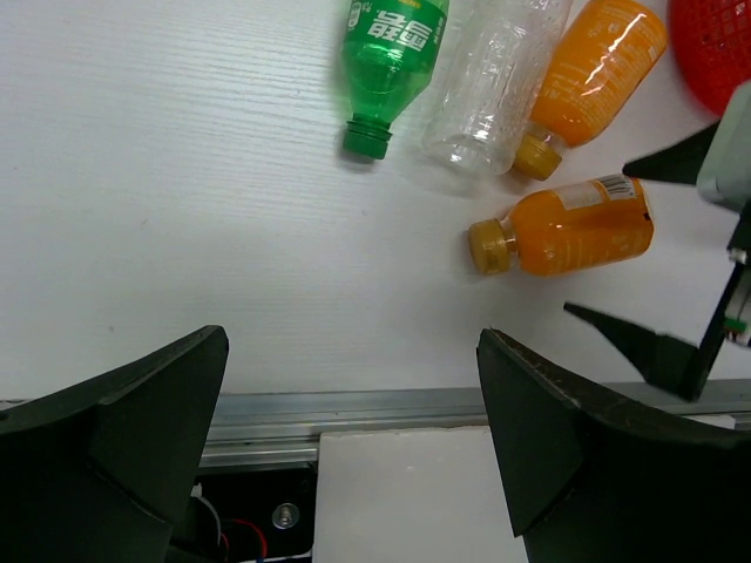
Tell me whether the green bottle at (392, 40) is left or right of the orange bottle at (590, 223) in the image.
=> left
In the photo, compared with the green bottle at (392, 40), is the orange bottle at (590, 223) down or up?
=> down
